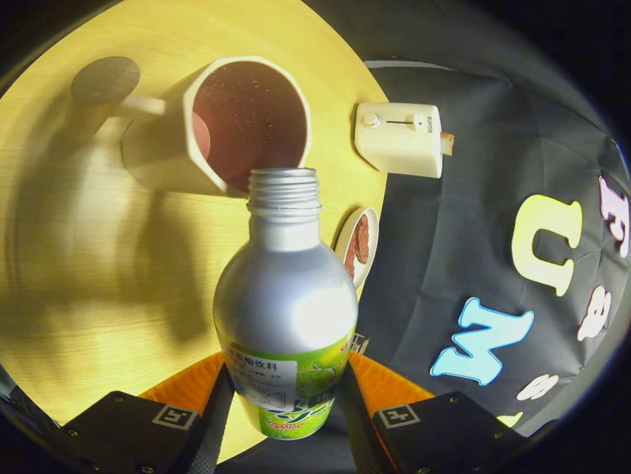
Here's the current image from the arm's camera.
Is the distance from the camera to the cream toaster at (399, 138) greater than the distance to the small white plate at (357, 246)?
Answer:
No.
How far into the scene is the cream cup at (222, 125), counting from the camera? Report lengths in mm. No need to be exact.
Answer:
168 mm from the camera.
Which is closest to the camera between point (115, 338) and the silver bottle at (285, 292)?
Answer:
The silver bottle at (285, 292) is closer.
